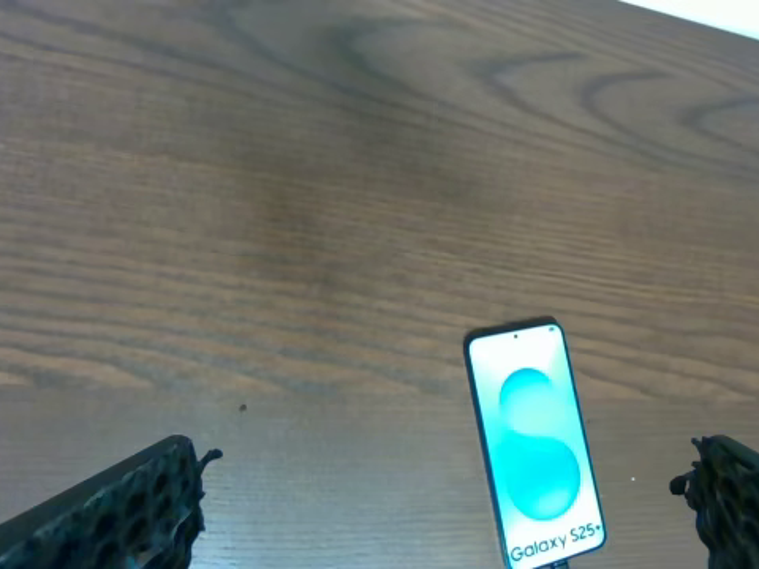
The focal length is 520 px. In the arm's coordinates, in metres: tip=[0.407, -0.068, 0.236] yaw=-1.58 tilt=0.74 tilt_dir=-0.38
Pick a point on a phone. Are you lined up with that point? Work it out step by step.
Phone: at (544, 497)
Going straight down, the gripper lands at: (318, 421)
Gap right in the picture ~ 0.149 m
Gap up in the picture ~ -0.050 m
Picture right, in the arm's axes = (cos(yaw), sin(yaw)) = (cos(-1.58), sin(-1.58)) = (-0.009, -1.000)
Picture up, in the arm's axes = (-sin(yaw), cos(yaw)) = (1.000, -0.009)
Move = gap right * picture right + gap up * picture up = 0.149 * (-0.009, -1.000) + (-0.050) * (1.000, -0.009) = (-0.051, -0.149) m
Goal = tip + move = (0.407, -0.068) + (-0.051, -0.149) = (0.356, -0.217) m
Distance to move = sqrt((-0.051)**2 + (-0.149)**2) = 0.157 m
Lined up (within 0.02 m)? 0.157 >= 0.02, so no
